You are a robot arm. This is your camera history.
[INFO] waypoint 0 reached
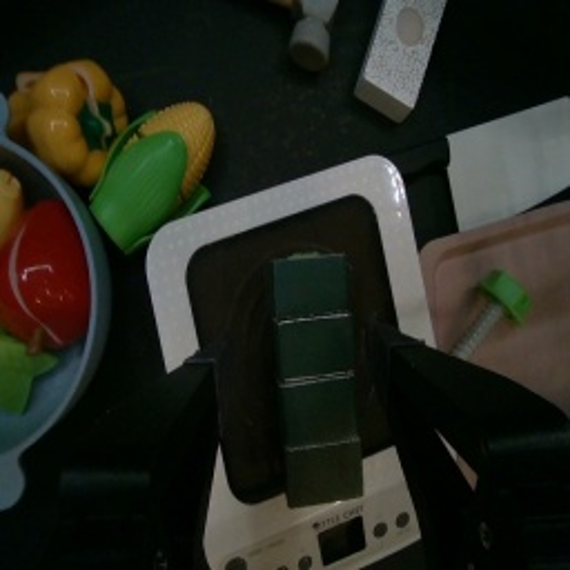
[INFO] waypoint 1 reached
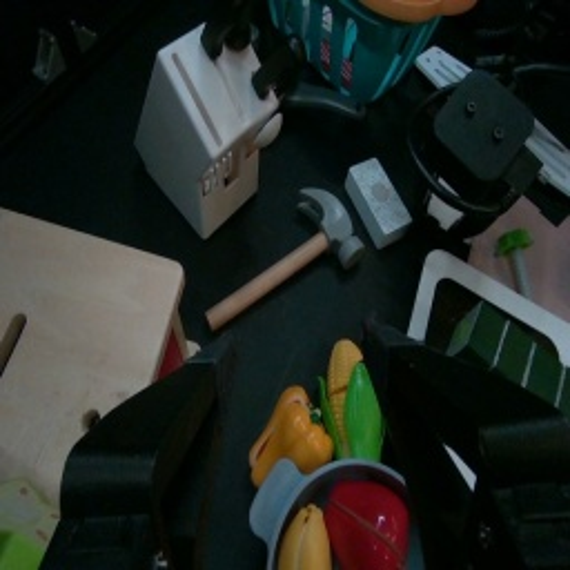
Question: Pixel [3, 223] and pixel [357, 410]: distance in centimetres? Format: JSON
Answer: {"answer_cm": 22.4}

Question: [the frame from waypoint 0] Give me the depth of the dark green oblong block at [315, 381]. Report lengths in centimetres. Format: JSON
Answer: {"answer_cm": 16.9}

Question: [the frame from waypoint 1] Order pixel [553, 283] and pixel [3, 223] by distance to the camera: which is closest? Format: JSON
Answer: {"answer": "pixel [3, 223]"}

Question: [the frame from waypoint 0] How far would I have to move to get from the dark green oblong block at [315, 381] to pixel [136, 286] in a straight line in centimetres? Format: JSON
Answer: {"answer_cm": 12.3}

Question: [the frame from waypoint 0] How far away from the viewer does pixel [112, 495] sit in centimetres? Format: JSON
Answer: {"answer_cm": 6.9}

